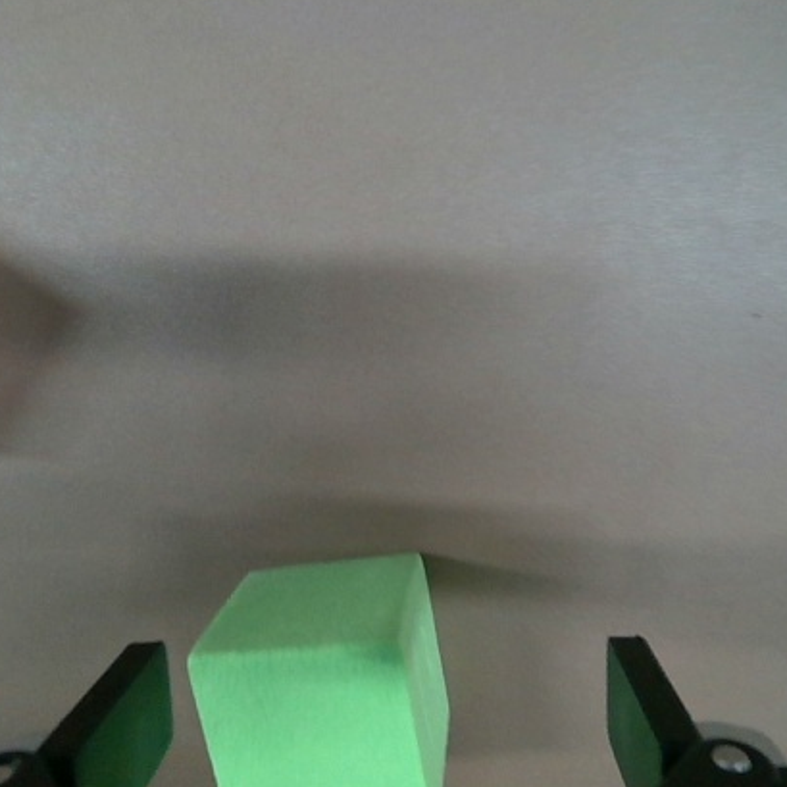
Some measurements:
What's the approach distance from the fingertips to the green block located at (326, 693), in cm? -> 0.7
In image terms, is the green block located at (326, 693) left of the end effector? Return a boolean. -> True
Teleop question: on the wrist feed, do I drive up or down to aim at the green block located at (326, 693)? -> down
